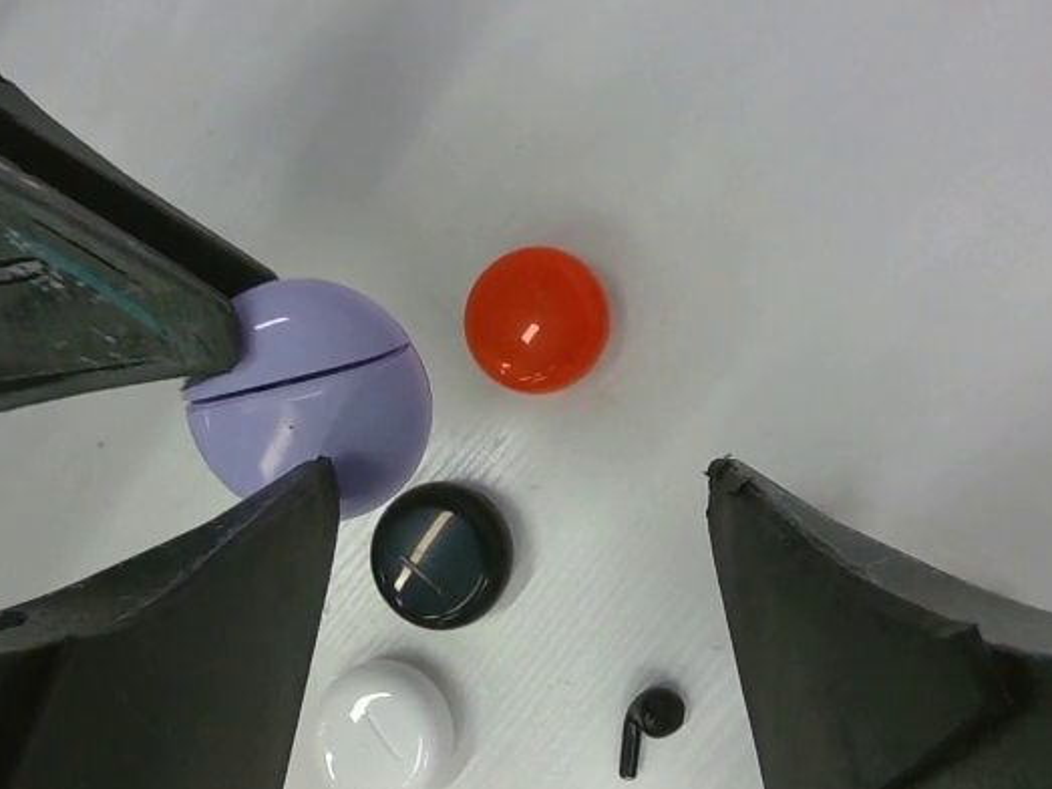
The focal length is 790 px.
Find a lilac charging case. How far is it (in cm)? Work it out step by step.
Location: (326, 383)
Endpoints: (221, 376), (430, 418)
Size in pixels = sqrt((430 - 221)^2 + (418 - 376)^2) = 213 px
Real size: about 4.0 cm
Distance = focal length * real size / size in pixels = 790 * 4.0 / 213 = 14.8 cm
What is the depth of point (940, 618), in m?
0.075
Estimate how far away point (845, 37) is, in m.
0.257
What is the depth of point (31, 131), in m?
0.153
